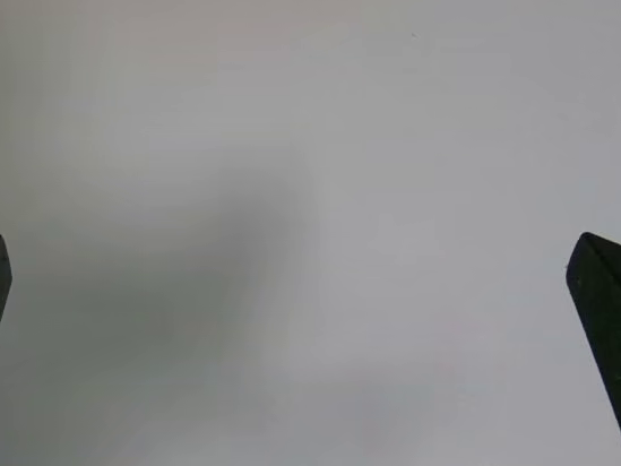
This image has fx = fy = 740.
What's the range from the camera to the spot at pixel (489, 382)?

253 mm

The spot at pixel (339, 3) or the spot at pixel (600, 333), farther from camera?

The spot at pixel (339, 3)

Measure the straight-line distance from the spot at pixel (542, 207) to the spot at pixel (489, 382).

64 mm

